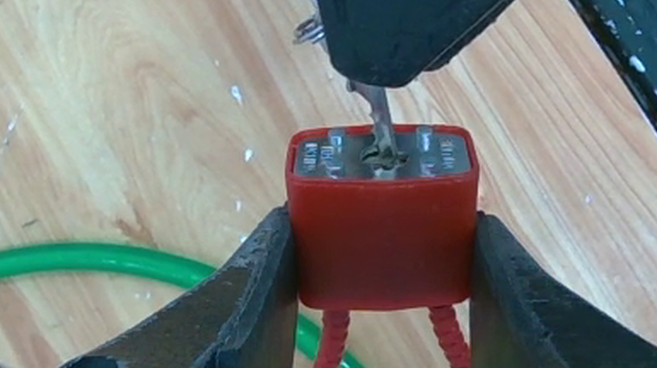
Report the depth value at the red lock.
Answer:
It's roughly 12.5 cm from the lens.
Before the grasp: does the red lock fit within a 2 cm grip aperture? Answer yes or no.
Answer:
no
